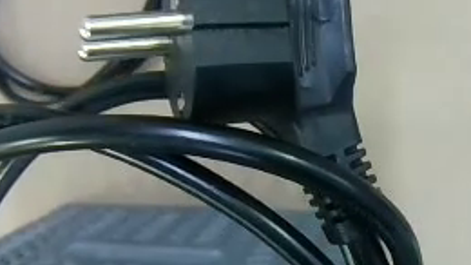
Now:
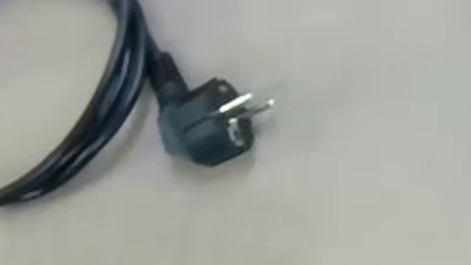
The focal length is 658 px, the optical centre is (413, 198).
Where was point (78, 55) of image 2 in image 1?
out of view
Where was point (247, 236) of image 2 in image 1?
hidden
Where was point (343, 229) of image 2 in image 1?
[410, 43]
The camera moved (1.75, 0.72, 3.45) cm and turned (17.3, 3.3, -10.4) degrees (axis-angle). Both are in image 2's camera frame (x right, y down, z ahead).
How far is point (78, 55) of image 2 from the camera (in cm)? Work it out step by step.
Same point in image 1: out of view, so can't triangulate
Estimated depth ≈ 31.0 cm
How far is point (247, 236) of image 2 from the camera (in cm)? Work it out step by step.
Same point in image 1: hidden, so can't triangulate
Estimated depth ≈ 31.3 cm
